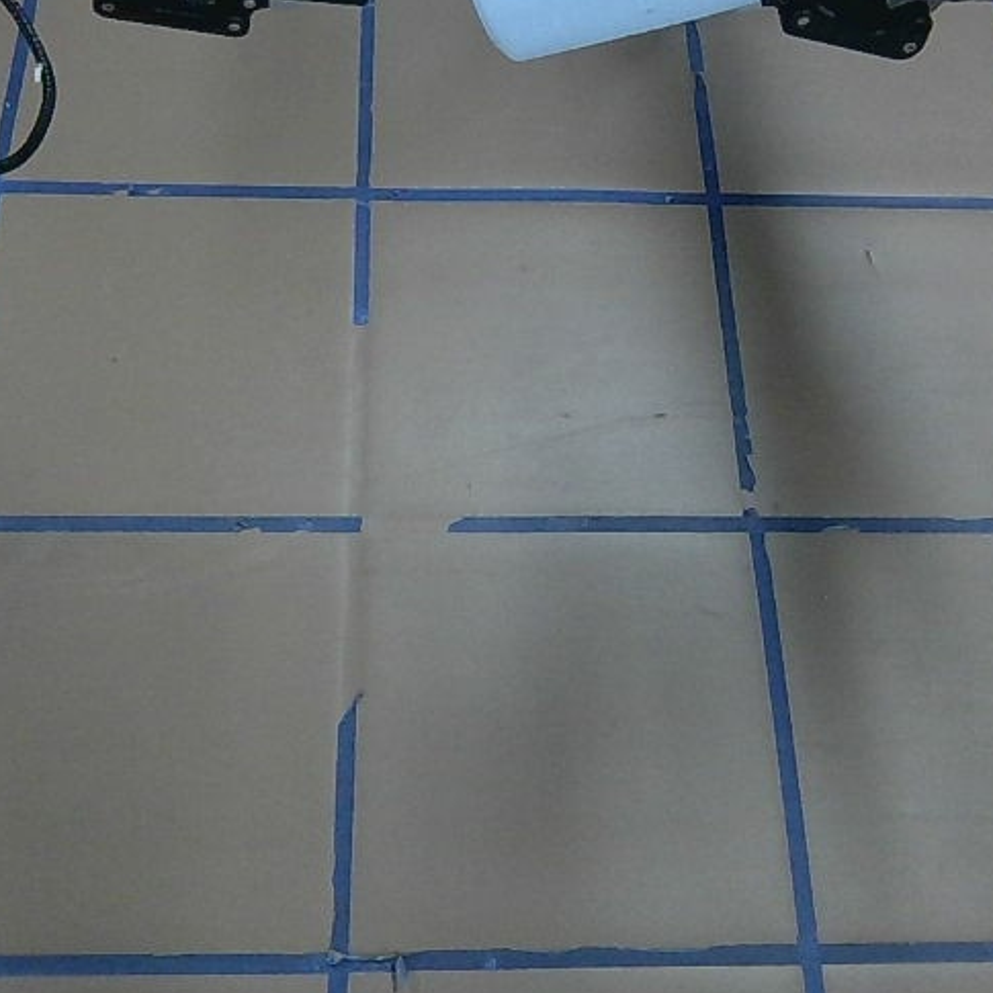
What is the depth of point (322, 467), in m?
0.87
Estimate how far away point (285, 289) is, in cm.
93.3
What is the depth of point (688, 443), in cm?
88.9
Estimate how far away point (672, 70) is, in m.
1.04
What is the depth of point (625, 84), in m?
1.03
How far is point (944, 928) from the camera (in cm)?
75.2
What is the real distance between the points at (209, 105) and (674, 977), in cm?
62.4
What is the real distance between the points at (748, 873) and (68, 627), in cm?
40.1
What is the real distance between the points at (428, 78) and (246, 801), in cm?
50.7
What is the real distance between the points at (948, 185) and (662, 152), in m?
0.20
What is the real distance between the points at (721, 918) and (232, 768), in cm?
27.3
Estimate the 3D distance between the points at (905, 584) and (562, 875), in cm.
26.7
